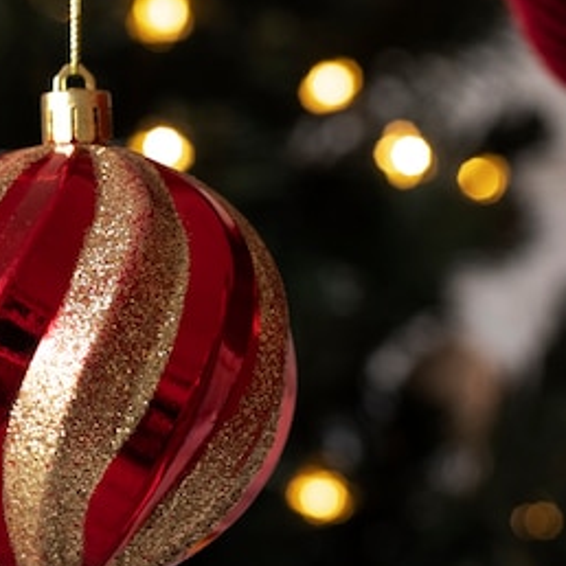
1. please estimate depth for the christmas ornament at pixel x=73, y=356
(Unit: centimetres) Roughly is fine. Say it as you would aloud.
Forty-four centimetres
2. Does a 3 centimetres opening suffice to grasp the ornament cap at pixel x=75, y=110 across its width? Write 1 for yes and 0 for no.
1
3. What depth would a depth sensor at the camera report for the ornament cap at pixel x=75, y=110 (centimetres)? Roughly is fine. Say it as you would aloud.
Forty-eight centimetres
